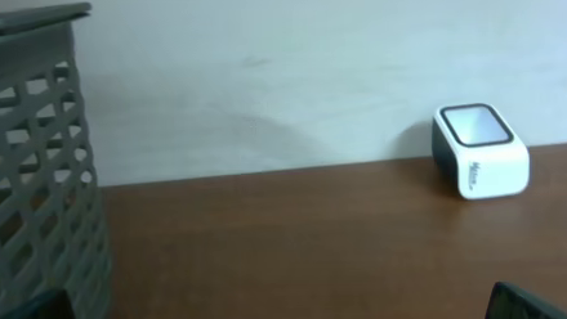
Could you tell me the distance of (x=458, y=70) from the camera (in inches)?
23.67

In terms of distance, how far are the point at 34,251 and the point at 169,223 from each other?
285mm

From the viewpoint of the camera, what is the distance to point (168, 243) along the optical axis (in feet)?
1.670

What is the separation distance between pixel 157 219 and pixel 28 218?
11.96 inches

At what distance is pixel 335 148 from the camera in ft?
2.138

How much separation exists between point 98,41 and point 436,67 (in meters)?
0.479

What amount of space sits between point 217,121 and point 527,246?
1.425ft

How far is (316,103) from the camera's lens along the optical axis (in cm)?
62.2

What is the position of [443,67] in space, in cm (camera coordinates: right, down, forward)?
(23.0, -13.2, 59.9)

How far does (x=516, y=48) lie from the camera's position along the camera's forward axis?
588 millimetres

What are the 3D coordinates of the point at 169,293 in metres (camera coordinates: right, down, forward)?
(-0.117, 0.138, 0.427)

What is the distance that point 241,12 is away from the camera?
56.9 centimetres

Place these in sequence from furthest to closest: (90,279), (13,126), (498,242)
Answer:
(498,242), (90,279), (13,126)

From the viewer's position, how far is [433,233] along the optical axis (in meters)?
0.475

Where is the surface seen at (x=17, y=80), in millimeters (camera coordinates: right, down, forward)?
(-163, -49, 255)

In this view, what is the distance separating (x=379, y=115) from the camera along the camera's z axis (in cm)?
62.9

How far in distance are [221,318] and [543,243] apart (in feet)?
1.117

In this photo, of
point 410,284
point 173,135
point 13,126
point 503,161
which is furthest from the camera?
point 173,135

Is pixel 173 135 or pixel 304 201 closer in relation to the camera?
pixel 304 201

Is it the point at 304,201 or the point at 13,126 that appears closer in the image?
the point at 13,126

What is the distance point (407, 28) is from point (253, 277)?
392mm

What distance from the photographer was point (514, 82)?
60.8cm

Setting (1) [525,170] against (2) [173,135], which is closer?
(1) [525,170]
